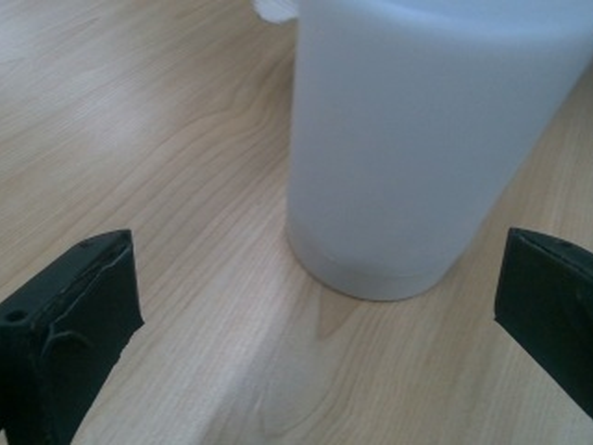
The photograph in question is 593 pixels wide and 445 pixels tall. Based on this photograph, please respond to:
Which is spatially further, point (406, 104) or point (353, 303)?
point (353, 303)

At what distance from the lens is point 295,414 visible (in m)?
0.15

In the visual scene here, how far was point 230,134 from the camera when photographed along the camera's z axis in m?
0.24

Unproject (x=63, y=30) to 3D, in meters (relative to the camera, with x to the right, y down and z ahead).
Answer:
(-0.183, -0.151, 0.304)

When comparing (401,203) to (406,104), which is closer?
(406,104)

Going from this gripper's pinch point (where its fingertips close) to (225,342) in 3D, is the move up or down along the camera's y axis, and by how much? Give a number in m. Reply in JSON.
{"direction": "down", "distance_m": 0.042}

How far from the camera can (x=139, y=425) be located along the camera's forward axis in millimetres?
144

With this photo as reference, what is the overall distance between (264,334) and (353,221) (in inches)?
2.43

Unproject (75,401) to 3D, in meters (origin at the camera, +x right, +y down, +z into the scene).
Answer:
(-0.038, 0.031, 0.067)

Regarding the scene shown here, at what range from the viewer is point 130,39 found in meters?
0.30

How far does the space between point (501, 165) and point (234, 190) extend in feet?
0.43

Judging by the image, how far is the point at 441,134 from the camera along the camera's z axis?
0.11m

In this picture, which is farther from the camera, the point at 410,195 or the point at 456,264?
the point at 456,264

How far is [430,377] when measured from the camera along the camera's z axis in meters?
0.16

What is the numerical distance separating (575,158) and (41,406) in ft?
0.94

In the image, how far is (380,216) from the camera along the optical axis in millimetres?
142

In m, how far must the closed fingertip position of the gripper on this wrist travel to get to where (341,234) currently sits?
0.04

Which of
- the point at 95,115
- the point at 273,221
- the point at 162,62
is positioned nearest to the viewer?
the point at 273,221

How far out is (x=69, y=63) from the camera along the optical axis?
0.28 meters

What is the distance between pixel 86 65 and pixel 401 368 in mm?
281

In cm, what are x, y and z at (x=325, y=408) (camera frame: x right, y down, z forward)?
(1.1, 7.1, 15.3)

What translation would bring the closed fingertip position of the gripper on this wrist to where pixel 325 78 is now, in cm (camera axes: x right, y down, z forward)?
(0.6, -5.0, 0.5)

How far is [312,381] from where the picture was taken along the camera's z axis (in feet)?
0.52

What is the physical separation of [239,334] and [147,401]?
0.04 metres

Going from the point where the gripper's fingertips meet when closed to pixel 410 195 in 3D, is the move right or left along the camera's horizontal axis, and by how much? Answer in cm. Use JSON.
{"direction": "right", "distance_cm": 3.4}

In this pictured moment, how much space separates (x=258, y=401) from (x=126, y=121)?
184 mm

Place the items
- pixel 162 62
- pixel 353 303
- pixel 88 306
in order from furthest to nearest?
pixel 162 62, pixel 353 303, pixel 88 306
